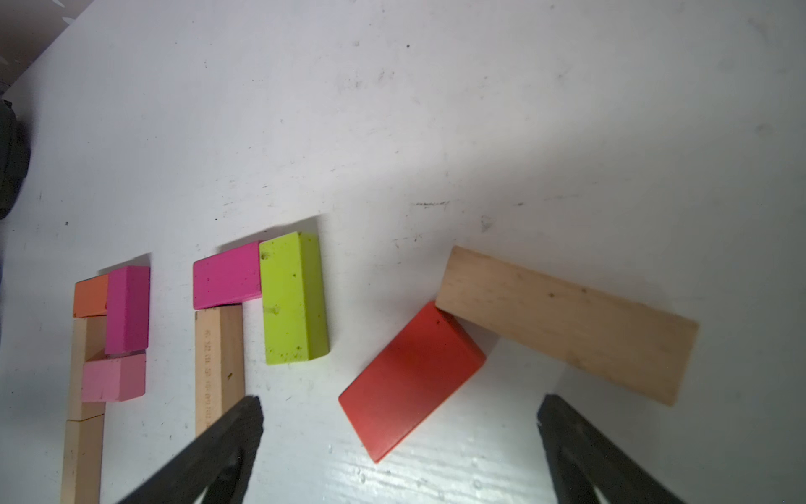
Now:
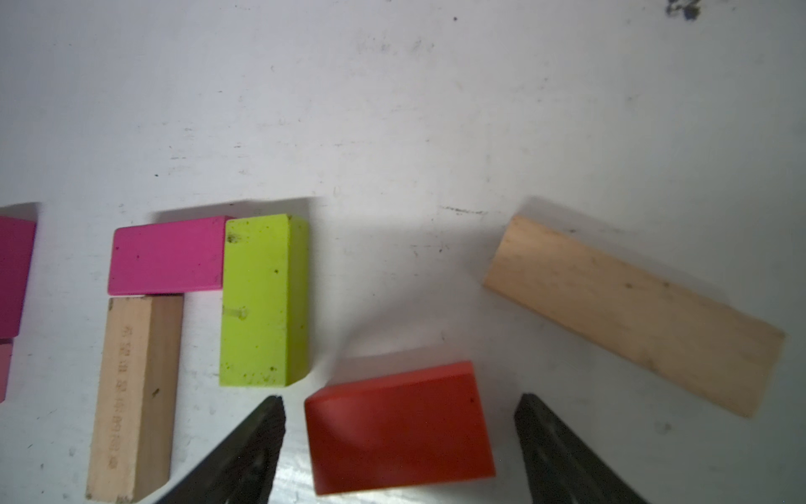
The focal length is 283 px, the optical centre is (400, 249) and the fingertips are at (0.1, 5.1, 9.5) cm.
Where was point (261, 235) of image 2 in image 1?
[282, 250]
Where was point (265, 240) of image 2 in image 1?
[285, 253]
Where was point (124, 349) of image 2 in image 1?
[207, 346]
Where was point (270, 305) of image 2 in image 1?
[293, 300]
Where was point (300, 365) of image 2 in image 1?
[319, 344]
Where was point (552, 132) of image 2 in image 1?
[495, 123]
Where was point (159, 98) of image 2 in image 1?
[212, 162]
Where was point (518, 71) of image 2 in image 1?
[462, 76]
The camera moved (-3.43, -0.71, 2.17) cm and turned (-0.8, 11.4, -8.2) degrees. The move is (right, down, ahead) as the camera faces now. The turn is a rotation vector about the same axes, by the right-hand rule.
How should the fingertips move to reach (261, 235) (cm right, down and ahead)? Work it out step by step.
Match in image 1: (282, 250)
Lens distortion: small
Corrected for the turn = (282, 250) rotated by (0.8, -11.4, 8.2) degrees = (211, 223)
Shift in x = 211 - 261 = -50 px
Pixels from centre = 211 - 400 = -189 px
Depth = (focal length * move right - pixels from centre * move ahead) / shift = (283 * (-3.43) - (-189) * 2.17) / (-50) = (-970.69 - (-410.13)) / (-50) = -560.56 / (-50) = 11.2 cm
Right of the camera = (x - centre x) * depth / focal length = (261 - 400) * 11.2 / 283 = -5.5 cm
Down from the camera = (y - centre y) * depth / focal length = (235 - 249) * 11.2 / 283 = -0.6 cm
Offset = (right, down, depth) - fingertips = (-5.5, -0.6, 11.2) - (0.1, 5.1, 9.5) = (-5.6, -5.7, 1.7) cm
Would closing now pinch that exact spot? no
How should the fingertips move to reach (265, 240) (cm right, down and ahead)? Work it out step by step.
Match in image 1: (285, 253)
Lens distortion: small
Corrected for the turn = (285, 253) rotated by (0.8, -11.4, 8.2) degrees = (214, 227)
Shift in x = 214 - 265 = -51 px
Pixels from centre = 214 - 400 = -186 px
Depth = (focal length * move right - pixels from centre * move ahead) / shift = (283 * (-3.43) - (-186) * 2.17) / (-51) = (-970.69 - (-403.62)) / (-51) = -567.07 / (-51) = 11.1 cm
Right of the camera = (x - centre x) * depth / focal length = (265 - 400) * 11.1 / 283 = -5.3 cm
Down from the camera = (y - centre y) * depth / focal length = (240 - 249) * 11.1 / 283 = -0.4 cm
Offset = (right, down, depth) - fingertips = (-5.3, -0.4, 11.1) - (0.1, 5.1, 9.5) = (-5.4, -5.5, 1.6) cm
Would closing now pinch that exact spot? no
